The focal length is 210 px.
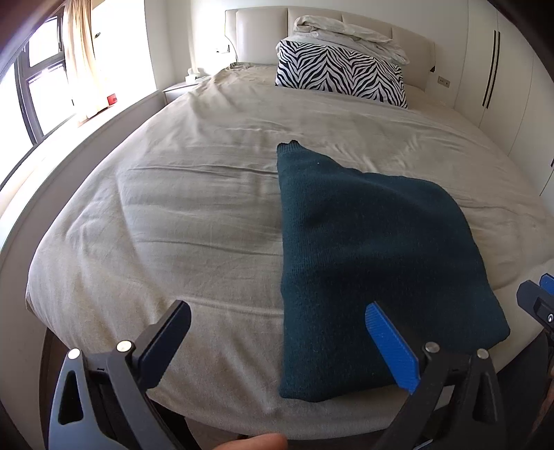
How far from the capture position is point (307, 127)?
417 mm

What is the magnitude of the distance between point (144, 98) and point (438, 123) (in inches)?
76.06

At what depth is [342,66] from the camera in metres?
0.65

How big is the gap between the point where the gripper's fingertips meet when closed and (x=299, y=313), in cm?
2.6

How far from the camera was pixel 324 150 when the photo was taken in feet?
1.17

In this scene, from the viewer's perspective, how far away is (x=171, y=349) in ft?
0.27

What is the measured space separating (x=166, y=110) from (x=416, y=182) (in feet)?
2.42

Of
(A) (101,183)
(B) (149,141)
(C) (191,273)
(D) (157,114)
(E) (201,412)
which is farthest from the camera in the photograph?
(D) (157,114)

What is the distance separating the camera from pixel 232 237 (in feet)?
0.74

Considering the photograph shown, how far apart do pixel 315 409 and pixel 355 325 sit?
75 millimetres

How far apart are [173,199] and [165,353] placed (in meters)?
0.23

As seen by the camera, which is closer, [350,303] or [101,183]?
[350,303]

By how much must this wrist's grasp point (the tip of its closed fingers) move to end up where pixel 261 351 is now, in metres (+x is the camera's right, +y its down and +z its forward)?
(-0.012, 0.055, 0.023)

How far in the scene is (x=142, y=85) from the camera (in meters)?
1.35

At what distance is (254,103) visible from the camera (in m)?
0.53

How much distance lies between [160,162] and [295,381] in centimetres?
37.8

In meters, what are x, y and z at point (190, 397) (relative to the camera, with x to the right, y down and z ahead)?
(-0.069, 0.125, 0.123)

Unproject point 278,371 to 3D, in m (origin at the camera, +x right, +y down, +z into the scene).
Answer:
(0.001, 0.103, 0.142)

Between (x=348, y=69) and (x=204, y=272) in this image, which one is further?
(x=348, y=69)

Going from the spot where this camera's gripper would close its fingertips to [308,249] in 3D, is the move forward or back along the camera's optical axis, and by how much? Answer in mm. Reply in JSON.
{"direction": "forward", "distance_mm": 34}

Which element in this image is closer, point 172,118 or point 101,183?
point 101,183

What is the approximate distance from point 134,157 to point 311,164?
365mm

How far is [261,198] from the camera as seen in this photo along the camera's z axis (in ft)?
0.86

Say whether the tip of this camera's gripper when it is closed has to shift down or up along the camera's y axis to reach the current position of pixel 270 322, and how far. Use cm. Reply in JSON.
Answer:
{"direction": "down", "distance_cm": 3.6}

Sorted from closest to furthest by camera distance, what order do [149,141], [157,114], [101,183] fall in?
1. [101,183]
2. [149,141]
3. [157,114]

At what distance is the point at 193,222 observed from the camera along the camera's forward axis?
235 millimetres

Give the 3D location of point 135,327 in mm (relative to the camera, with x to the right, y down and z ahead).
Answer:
(-129, 81, 149)
